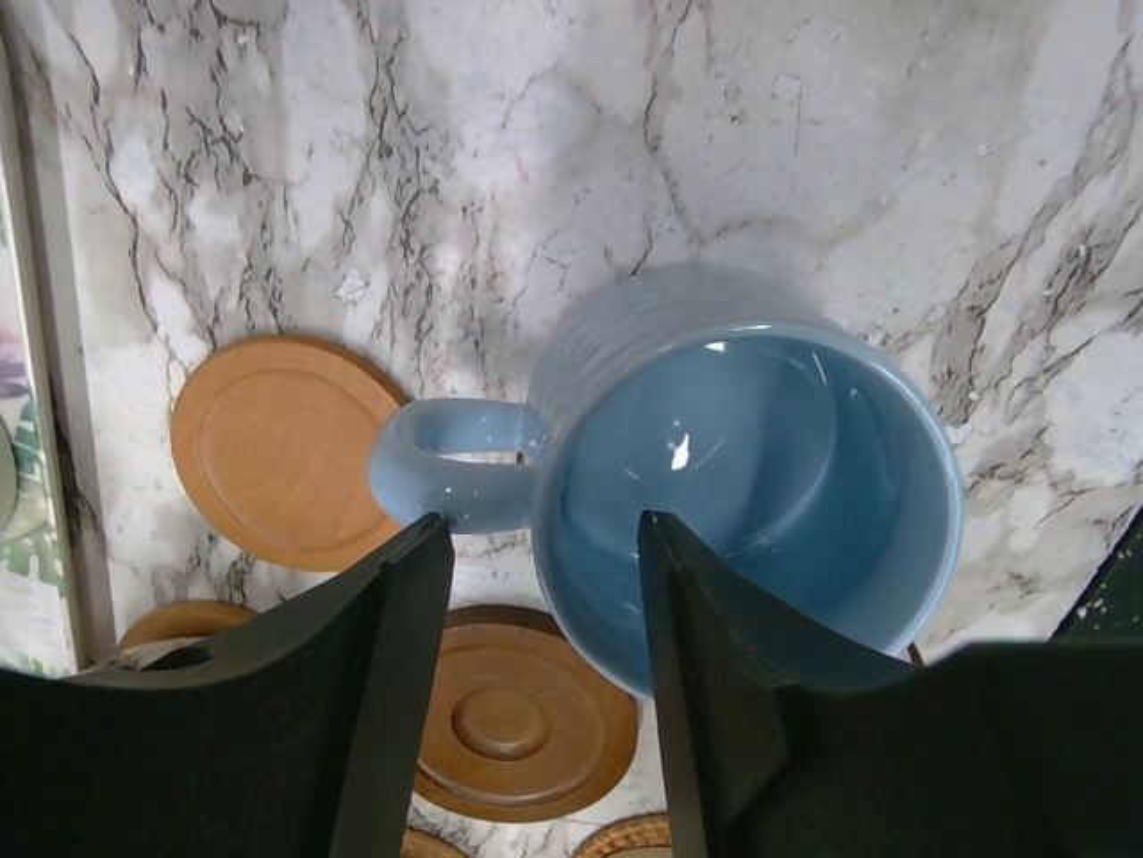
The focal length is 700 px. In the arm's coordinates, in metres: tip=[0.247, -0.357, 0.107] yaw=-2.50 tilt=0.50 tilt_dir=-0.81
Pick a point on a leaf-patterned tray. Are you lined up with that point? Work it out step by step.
Leaf-patterned tray: pixel (38, 588)
Where the gripper would land: (544, 525)
Error right in the image: about -0.209 m
Error up in the image: about -0.082 m
Image right, in the arm's axes = (cos(yaw), sin(yaw)) = (cos(-2.50), sin(-2.50)) = (-0.801, -0.598)
Image up, in the arm's axes = (-sin(yaw), cos(yaw)) = (0.598, -0.801)
Move = error right * image right + error up * image up = -0.209 * (-0.801, -0.598) + (-0.082) * (0.598, -0.801) = (0.118, 0.191) m
New position = tip + move = (0.247, -0.357) + (0.118, 0.191) = (0.365, -0.166) m
Distance to move = sqrt(0.118^2 + 0.191^2) = 0.225 m
Lined up (within 0.02 m)? 0.225 >= 0.02, so no
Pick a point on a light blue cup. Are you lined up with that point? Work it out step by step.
Light blue cup: pixel (697, 397)
Where the gripper would land: (544, 525)
Error right in the image: about 0.039 m
Error up in the image: about 0.006 m
Image right, in the arm's axes = (cos(yaw), sin(yaw)) = (cos(-2.50), sin(-2.50)) = (-0.801, -0.598)
Image up, in the arm's axes = (-sin(yaw), cos(yaw)) = (0.598, -0.801)
Move = error right * image right + error up * image up = 0.039 * (-0.801, -0.598) + 0.006 * (0.598, -0.801) = (-0.028, -0.028) m
New position = tip + move = (0.247, -0.357) + (-0.028, -0.028) = (0.219, -0.385) m
Distance to move = sqrt((-0.028)^2 + (-0.028)^2) = 0.040 m
Lined up (within 0.02 m)? 0.040 >= 0.02, so no
